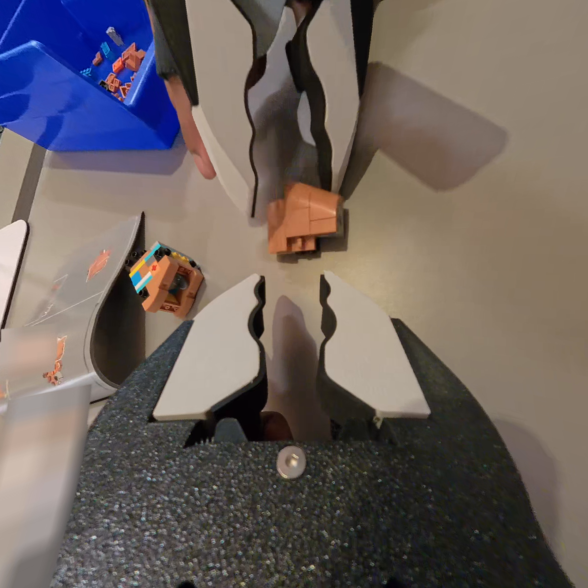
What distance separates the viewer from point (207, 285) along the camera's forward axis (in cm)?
19.0

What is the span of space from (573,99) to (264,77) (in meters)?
0.22

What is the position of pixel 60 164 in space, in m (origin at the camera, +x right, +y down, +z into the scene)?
(-0.321, -0.177, 0.339)

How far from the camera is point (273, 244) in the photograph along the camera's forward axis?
0.516 ft

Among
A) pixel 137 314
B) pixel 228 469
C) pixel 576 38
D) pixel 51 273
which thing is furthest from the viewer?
pixel 51 273

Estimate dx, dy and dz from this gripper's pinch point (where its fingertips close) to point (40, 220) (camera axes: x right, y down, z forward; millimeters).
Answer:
(-330, -86, 177)

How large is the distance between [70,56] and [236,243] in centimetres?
43.9

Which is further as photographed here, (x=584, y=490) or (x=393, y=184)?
(x=393, y=184)

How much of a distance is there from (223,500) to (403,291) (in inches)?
4.86

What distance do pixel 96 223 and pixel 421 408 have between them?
1.118 ft

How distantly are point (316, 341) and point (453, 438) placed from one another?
93 mm

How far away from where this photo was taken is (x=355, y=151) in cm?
16.9

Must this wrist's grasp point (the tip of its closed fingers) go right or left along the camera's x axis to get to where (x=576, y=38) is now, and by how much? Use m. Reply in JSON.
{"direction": "right", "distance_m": 0.154}

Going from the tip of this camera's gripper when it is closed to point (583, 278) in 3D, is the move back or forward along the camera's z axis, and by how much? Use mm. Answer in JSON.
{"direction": "back", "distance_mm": 35}

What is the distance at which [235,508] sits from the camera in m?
0.04

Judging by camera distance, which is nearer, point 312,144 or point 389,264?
point 389,264

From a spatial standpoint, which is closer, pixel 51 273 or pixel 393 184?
pixel 393 184

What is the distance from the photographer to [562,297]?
0.11 m

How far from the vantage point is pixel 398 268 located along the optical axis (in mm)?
140

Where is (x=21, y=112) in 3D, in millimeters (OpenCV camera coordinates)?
(-287, -191, 261)

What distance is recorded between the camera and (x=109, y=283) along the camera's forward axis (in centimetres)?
19.1

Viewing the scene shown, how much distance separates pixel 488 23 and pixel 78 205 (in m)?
0.41

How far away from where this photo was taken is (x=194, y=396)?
0.07 metres

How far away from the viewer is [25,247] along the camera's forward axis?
317mm

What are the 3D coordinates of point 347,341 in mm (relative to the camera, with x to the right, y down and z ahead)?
(18, 16, 84)

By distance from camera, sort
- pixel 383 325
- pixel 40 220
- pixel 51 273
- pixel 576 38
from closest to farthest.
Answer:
pixel 383 325
pixel 576 38
pixel 51 273
pixel 40 220

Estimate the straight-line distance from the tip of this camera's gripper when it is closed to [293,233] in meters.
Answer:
0.03
